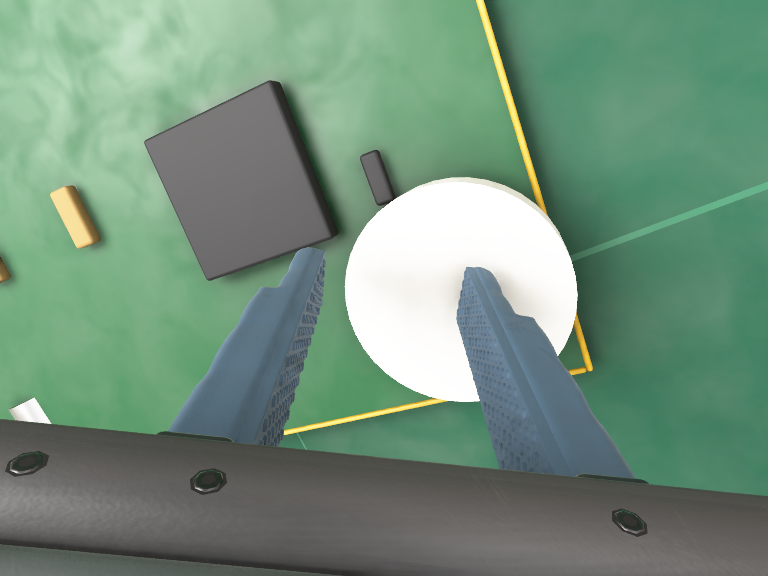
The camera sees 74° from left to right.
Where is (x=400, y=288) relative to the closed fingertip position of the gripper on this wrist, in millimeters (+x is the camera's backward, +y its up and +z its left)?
(-17, -1, -4)

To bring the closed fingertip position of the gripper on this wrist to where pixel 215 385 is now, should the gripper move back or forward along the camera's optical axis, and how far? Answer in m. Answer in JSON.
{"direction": "back", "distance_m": 0.100}

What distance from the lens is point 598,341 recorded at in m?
0.260

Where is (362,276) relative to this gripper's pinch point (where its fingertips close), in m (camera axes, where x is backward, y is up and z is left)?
(-0.020, 0.004, 0.013)

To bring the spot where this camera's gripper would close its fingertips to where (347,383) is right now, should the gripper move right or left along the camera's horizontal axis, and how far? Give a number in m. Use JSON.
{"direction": "left", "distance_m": 0.024}

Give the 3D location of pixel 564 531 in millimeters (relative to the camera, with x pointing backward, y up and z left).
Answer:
(-68, -33, -24)

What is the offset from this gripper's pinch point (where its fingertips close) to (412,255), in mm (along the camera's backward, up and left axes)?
(-11, 13, -9)

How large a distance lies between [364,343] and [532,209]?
9.6cm

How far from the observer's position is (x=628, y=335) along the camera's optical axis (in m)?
0.256

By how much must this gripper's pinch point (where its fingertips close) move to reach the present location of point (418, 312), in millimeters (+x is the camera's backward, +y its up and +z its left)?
(-19, -12, -12)

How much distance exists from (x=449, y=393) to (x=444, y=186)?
94 millimetres

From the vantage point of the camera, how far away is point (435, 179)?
0.245 metres

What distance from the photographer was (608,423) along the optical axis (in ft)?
0.894

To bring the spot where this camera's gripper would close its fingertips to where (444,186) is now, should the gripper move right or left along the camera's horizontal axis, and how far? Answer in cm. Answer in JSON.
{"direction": "right", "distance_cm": 2.1}

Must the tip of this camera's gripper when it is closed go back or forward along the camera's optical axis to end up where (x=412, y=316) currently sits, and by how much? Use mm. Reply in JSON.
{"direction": "forward", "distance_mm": 20}

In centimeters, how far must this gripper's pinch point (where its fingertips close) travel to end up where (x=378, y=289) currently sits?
2.1

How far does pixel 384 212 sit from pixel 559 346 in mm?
94

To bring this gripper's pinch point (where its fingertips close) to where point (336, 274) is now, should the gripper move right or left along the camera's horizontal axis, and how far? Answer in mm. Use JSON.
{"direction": "left", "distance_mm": 29}

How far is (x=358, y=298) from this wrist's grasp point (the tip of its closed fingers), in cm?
2.9

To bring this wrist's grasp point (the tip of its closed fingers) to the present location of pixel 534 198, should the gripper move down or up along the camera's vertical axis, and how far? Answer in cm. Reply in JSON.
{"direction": "up", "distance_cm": 4.0}
